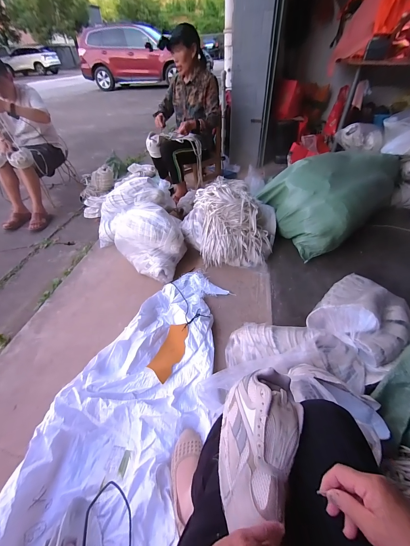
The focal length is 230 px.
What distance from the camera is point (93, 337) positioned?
1085 mm

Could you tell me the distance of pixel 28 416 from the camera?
86.8 centimetres

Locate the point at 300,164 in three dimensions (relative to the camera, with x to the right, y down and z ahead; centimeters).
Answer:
(55.5, -62.8, 133.4)

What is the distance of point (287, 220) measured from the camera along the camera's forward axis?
52.70 inches

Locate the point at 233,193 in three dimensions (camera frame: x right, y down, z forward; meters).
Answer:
(0.164, -0.454, 1.315)

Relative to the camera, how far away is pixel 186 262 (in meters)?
1.449

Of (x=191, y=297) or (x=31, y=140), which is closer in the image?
(x=191, y=297)

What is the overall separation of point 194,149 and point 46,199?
4.885 feet

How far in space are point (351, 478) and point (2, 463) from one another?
106.1 centimetres

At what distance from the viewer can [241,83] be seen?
2.007m

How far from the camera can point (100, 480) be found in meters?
0.698

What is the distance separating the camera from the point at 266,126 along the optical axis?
2.202m

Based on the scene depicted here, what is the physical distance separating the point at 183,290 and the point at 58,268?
37.80 inches

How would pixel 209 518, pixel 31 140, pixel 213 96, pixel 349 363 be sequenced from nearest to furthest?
1. pixel 209 518
2. pixel 349 363
3. pixel 213 96
4. pixel 31 140

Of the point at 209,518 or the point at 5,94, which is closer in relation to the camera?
the point at 209,518

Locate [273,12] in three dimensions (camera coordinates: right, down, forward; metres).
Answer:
(0.485, -1.845, 1.632)

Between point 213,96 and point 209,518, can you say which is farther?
point 213,96

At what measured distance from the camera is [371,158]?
1.410 meters

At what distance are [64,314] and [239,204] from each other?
109.4cm

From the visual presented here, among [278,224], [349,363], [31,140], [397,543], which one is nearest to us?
[397,543]

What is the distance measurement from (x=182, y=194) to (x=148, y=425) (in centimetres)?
168.4

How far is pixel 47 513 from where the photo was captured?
64.0 centimetres

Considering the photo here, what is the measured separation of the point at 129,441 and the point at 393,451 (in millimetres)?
780
